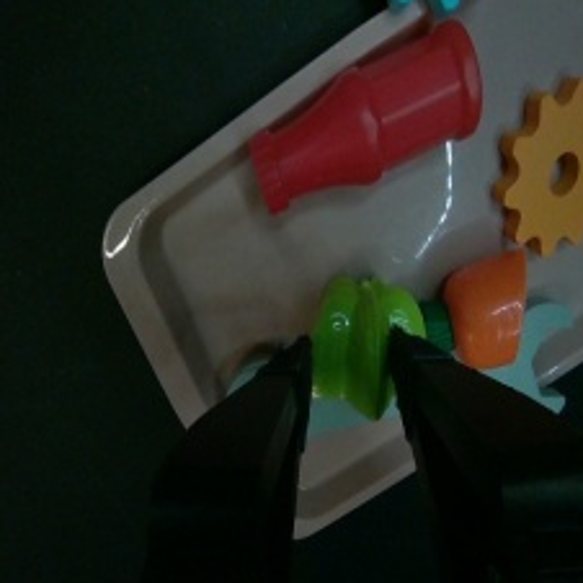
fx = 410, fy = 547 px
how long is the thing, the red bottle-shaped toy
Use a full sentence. Tip to tip, the red bottle-shaped toy measures about 75mm.
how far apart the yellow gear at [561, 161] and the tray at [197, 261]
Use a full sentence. distance from the yellow gear at [561, 161] to the tray at [197, 261] is roughly 157mm
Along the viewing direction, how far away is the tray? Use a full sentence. Measured from the camera, the tray is 163mm away.
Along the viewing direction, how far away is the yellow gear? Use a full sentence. From where the picture was taken, the yellow gear is about 174mm away.
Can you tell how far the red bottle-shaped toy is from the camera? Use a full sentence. The distance between the camera and the red bottle-shaped toy comes out to 131mm.
